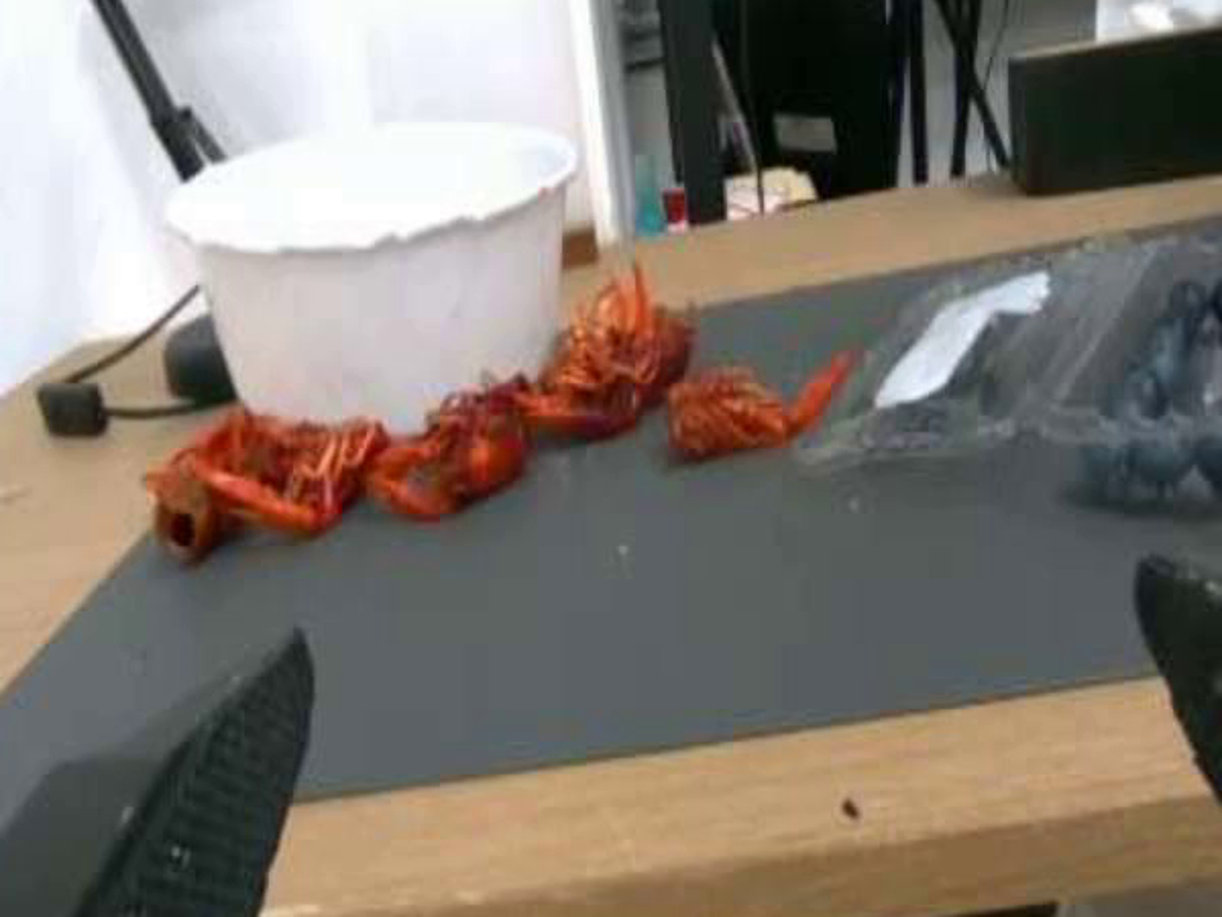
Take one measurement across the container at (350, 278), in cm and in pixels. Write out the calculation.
Physical span ≈ 18.1 cm
Endpoints: (200, 278), (557, 278)
Span in the image = 557 − 200 = 357 px
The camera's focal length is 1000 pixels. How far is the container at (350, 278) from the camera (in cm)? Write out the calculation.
Depth = focal length × physical span / span in the image = 1000 × 18.1 / 357 = 50.7 cm
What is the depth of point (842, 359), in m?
0.450
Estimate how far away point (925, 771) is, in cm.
26.7
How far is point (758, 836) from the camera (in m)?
0.259
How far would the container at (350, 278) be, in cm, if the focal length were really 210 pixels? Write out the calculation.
Depth = focal length × physical span / span in the image = 210 × 18.1 / 357 = 10.6 cm
